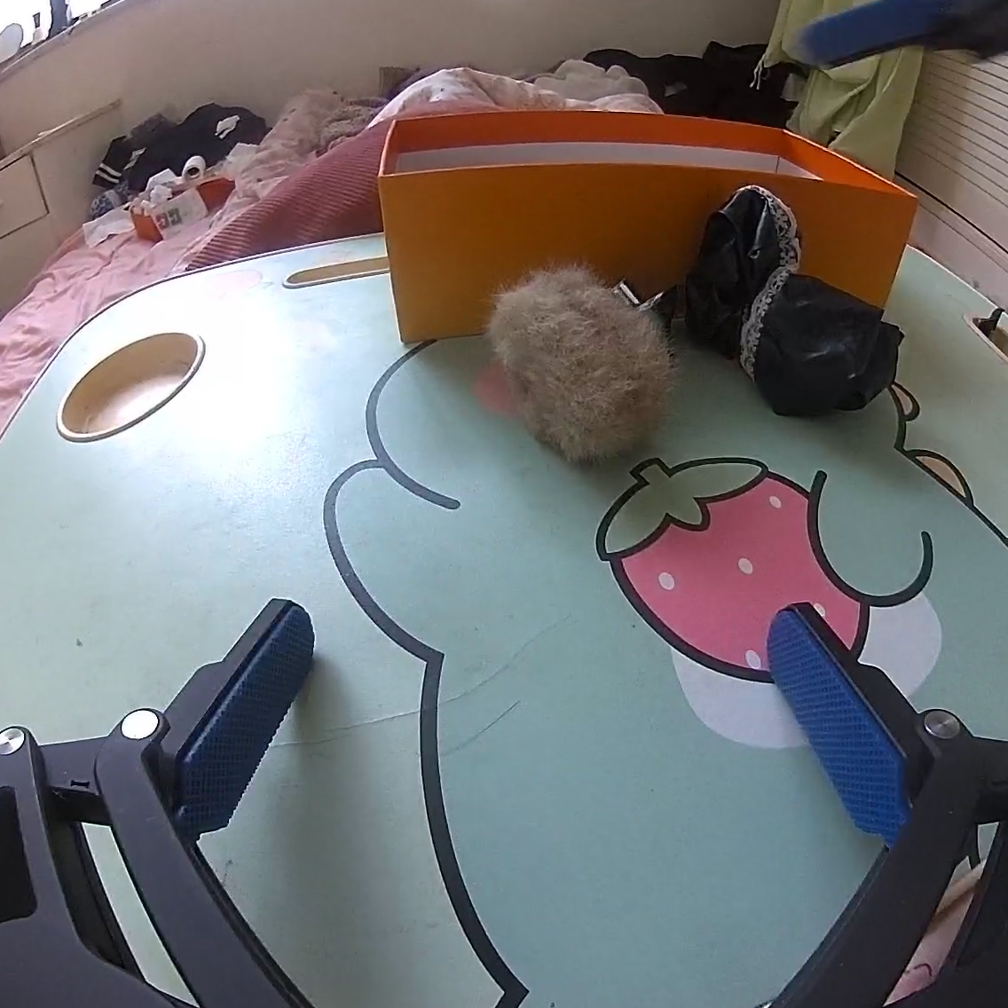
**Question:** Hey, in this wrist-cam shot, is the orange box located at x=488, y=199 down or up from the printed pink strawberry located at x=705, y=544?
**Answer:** Up.

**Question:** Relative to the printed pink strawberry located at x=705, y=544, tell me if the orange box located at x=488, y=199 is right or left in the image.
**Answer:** Left.

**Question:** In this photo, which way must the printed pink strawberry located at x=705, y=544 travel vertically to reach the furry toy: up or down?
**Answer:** Up.

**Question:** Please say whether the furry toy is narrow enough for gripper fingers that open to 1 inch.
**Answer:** Nope.

